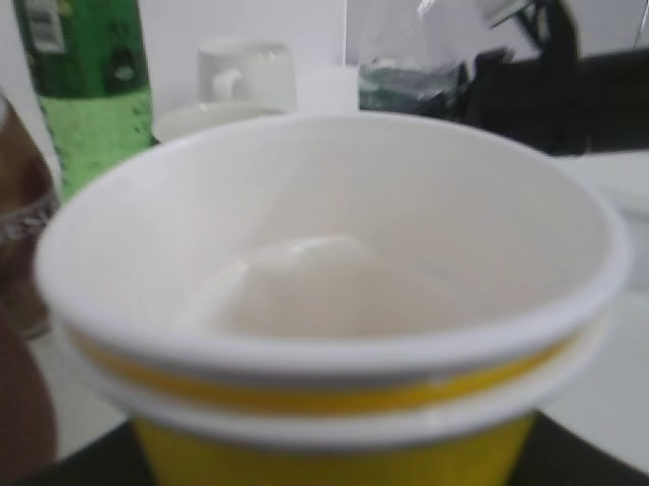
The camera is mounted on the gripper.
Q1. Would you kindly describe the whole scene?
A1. A paper cup, white inside and yellow outside, fills the foreground and appears to be stacked in another. Behind it on a white surface are a green bottle, a white mug and a clear glass vessel, with a brown container at the left edge. A black mechanical-looking object reaches in from the right.

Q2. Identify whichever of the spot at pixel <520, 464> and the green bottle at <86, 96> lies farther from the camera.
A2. the green bottle at <86, 96>

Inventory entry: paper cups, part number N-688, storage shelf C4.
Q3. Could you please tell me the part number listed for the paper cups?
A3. The part number listed is N-688.

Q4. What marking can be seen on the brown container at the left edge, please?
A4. Pale lettering on a dark band.

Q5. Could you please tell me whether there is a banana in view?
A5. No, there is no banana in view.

